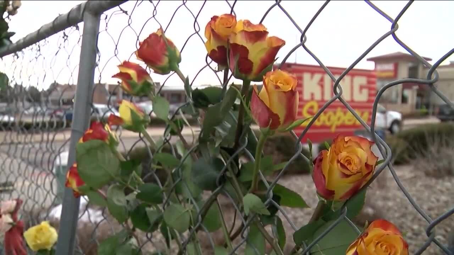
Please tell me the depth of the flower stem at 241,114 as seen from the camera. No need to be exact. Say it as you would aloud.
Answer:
Seventy centimetres
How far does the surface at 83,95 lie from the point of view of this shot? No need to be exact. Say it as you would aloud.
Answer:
One hundred five centimetres
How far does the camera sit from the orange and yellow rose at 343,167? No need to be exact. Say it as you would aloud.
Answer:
Fifty-seven centimetres
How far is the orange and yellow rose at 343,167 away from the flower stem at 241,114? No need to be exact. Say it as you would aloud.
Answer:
Sixteen centimetres
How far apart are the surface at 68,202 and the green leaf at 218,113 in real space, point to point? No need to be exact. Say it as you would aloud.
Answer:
Forty-five centimetres
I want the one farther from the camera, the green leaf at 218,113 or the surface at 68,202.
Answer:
The surface at 68,202
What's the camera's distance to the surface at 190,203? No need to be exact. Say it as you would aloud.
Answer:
Seventy-nine centimetres
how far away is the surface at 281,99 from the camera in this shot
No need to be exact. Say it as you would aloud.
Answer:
Sixty-one centimetres
